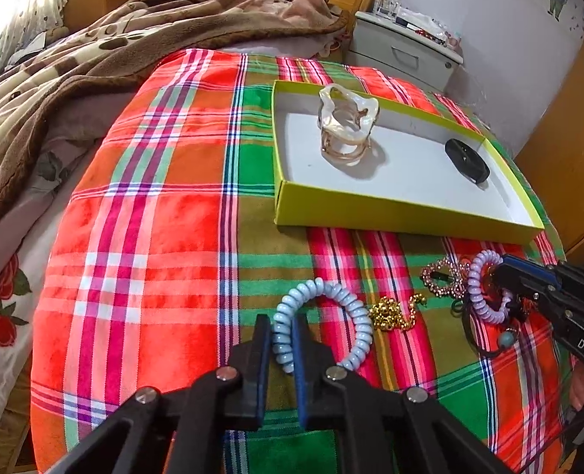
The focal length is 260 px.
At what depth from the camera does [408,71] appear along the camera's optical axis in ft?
2.447

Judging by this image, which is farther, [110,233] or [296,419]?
[110,233]

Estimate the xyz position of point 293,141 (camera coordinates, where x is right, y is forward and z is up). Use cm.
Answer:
(0.2, 21.0, 8.0)

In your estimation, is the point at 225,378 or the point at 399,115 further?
the point at 399,115

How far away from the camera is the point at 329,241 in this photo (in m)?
0.162

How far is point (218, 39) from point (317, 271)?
0.514m

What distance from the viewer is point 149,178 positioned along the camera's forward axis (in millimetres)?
163

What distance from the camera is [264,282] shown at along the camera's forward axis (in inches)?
5.44

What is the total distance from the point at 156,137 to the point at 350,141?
157 mm

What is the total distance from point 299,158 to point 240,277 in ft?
0.352

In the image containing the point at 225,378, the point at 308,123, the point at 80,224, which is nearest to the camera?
the point at 225,378

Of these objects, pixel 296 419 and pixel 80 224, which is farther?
pixel 80 224

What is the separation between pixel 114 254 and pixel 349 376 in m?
0.137

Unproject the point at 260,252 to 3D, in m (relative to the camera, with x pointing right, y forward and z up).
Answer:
(-0.018, 0.148, -0.009)

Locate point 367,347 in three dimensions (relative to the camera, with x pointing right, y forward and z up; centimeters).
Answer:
(4.0, 12.5, -5.7)

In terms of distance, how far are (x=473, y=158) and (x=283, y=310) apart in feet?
0.990

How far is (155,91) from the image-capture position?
0.232 meters

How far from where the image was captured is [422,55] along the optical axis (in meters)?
0.673

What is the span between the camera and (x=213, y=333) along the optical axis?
11.7cm

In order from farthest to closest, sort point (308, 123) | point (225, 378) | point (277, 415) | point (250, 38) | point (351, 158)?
point (250, 38) > point (308, 123) > point (351, 158) > point (277, 415) > point (225, 378)

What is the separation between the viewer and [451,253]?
6.95 inches

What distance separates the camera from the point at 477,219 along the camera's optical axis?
0.159 metres

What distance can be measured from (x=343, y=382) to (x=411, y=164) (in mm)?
216
